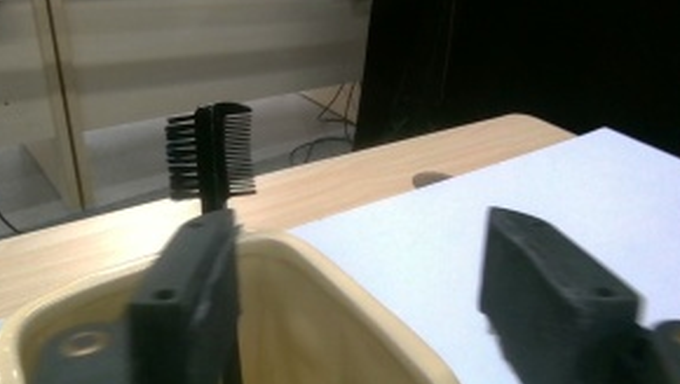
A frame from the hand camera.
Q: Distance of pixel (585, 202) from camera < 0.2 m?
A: no
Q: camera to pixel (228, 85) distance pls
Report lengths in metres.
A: It's roughly 1.552 m from the lens.
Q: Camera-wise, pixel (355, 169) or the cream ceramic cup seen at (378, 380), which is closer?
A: The cream ceramic cup seen at (378, 380) is nearer.
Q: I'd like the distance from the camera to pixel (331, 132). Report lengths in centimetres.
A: I'd say 210.8 cm.
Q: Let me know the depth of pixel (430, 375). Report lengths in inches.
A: Approximately 4.3 in.
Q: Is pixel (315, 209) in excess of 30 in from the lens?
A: no
